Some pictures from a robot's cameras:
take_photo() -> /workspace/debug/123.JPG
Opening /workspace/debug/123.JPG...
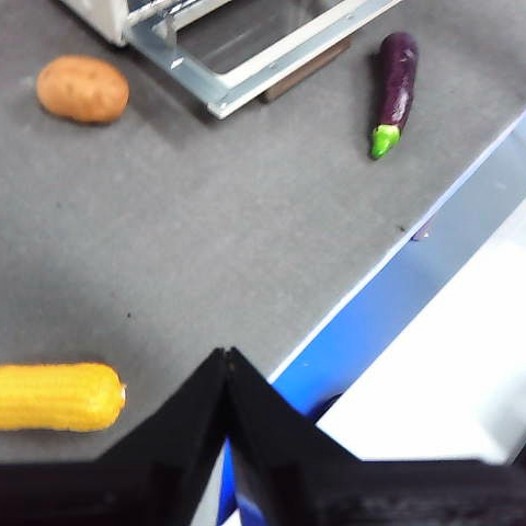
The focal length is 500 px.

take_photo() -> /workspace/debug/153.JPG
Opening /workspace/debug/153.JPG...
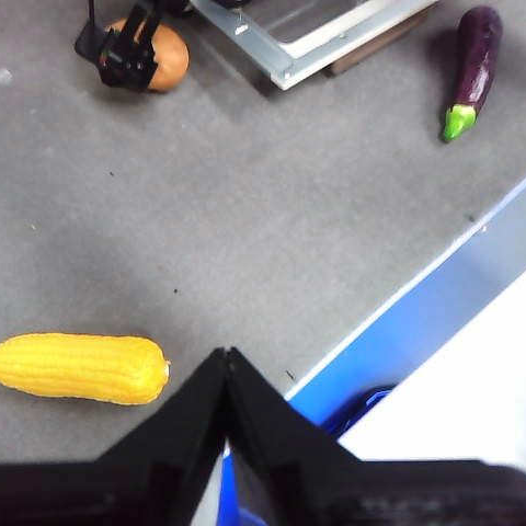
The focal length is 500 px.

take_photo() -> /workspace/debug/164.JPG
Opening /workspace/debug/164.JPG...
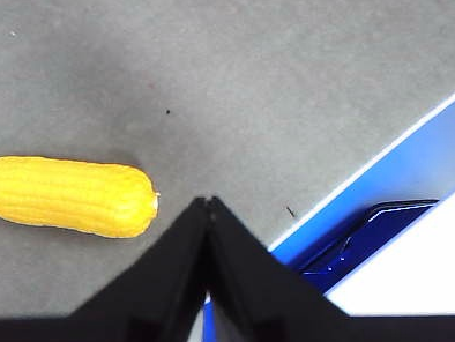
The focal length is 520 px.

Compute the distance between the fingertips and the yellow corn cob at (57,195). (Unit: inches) 9.2 inches
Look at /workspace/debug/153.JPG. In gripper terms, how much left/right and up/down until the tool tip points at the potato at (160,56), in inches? 2.4 inches to the left; 3.5 inches up
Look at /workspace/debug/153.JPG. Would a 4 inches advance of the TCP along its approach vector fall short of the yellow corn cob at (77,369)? Yes
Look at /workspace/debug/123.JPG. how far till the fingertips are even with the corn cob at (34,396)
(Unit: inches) 7.5 inches
